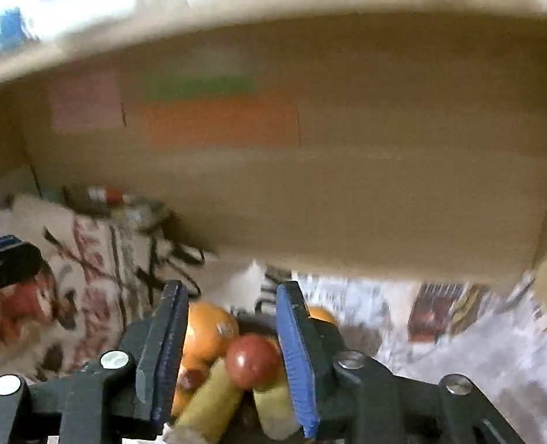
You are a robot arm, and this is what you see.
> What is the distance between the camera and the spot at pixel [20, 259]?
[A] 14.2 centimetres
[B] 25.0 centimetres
A
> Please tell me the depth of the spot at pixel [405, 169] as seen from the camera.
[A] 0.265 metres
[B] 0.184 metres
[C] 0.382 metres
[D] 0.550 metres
C
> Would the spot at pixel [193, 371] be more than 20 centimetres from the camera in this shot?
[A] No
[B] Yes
B
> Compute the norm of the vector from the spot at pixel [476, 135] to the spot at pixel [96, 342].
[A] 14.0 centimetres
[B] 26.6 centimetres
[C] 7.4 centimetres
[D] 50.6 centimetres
D
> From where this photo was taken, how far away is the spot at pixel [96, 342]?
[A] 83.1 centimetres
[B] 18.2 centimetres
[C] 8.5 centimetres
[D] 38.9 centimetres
D
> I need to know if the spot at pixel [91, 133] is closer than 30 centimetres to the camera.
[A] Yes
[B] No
B
